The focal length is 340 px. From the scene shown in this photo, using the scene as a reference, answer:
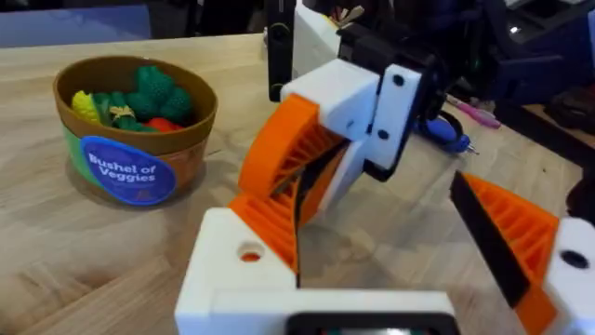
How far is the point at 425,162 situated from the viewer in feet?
1.923

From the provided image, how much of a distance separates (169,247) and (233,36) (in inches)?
23.43

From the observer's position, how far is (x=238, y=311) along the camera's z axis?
89mm

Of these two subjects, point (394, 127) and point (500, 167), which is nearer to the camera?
point (394, 127)

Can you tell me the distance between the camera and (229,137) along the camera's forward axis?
47.1cm

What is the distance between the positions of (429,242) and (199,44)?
1.847 ft

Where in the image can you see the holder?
(312, 48)

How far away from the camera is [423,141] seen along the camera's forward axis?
65.1cm

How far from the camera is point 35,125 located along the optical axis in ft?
1.237

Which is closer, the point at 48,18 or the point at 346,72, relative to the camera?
the point at 346,72

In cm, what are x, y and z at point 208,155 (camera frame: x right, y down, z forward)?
(-10.9, -1.9, 42.7)

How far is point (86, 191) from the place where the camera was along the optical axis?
0.331 metres

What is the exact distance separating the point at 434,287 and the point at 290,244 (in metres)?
0.313

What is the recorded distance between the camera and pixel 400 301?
0.084 meters

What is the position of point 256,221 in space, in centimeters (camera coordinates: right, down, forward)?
(-1.5, 2.0, 13.0)

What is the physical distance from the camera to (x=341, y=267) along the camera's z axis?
0.353 meters

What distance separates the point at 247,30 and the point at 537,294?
264.9 cm

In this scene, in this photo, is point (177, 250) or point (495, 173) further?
point (495, 173)
